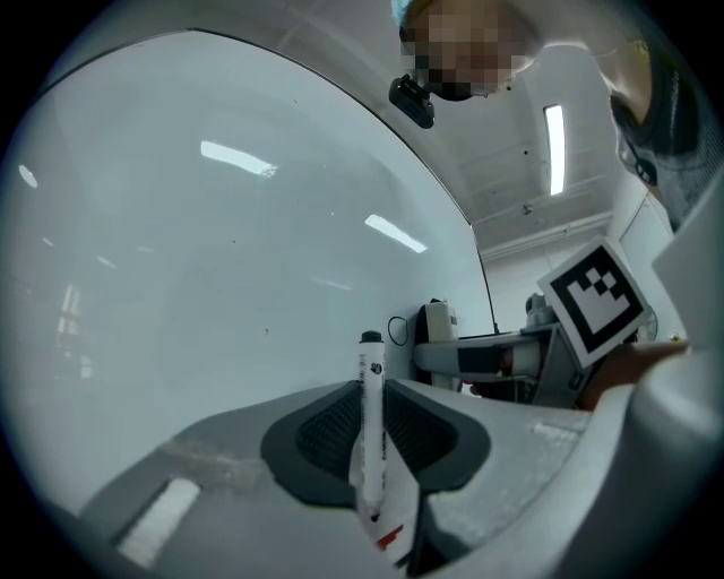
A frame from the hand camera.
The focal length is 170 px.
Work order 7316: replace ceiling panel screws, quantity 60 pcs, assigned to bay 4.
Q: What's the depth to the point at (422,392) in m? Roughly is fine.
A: 0.08
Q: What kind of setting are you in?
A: You are indoors, in front of a large, glossy white board.
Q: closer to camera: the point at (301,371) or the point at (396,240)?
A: point at (301,371)
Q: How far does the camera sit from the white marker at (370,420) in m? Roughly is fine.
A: 0.10
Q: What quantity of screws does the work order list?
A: 60 pcs
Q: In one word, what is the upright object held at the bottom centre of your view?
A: Marker
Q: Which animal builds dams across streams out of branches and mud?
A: The beaver
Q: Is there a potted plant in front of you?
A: No, there isn't.
